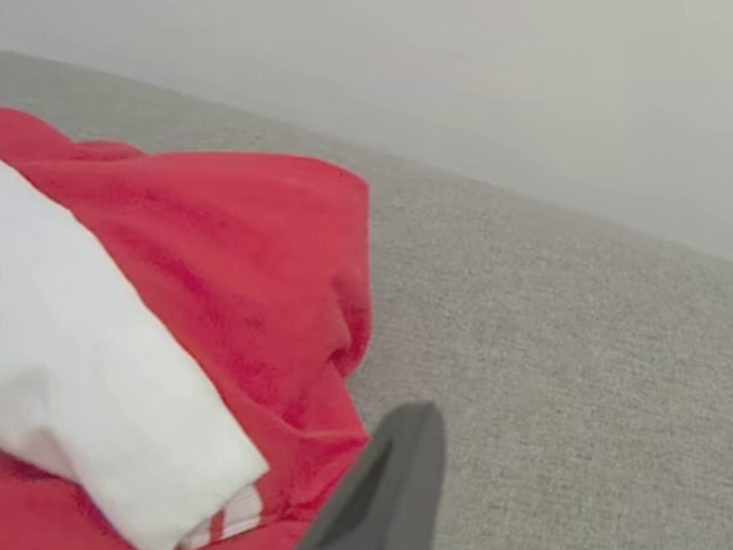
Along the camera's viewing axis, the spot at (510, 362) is 309 millimeters out.
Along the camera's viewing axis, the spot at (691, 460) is 278 millimeters out.
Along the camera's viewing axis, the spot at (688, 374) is 318 millimeters out.
